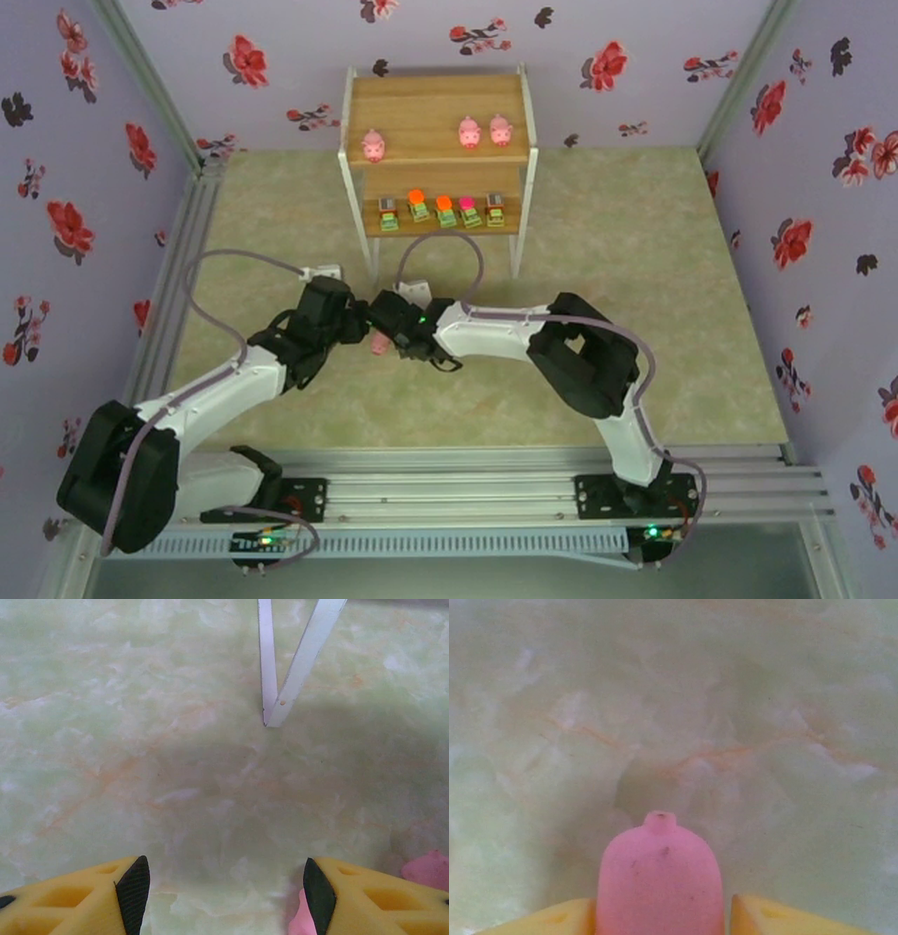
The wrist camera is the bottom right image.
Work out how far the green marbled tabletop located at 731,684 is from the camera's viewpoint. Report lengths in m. 0.109 m
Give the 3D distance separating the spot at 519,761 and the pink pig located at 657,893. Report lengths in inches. 2.1 in
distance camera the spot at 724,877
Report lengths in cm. 10.3 cm
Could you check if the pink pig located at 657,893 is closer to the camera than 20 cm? Yes
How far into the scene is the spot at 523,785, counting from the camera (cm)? 10.0 cm
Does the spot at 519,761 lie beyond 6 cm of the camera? Yes
